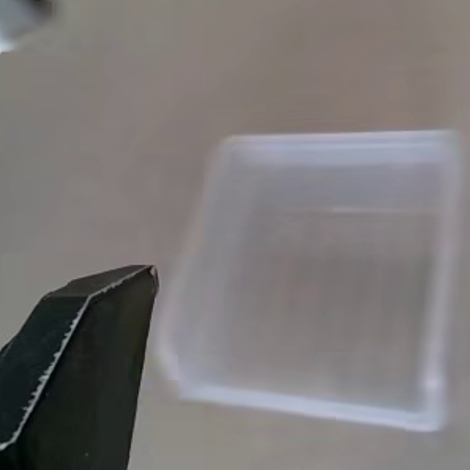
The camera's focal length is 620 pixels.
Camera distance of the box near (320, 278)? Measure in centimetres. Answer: The range from the camera to the box near (320, 278) is 28.7 centimeters.
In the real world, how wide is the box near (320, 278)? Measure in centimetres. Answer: The true width of the box near (320, 278) is 13.4 centimeters.
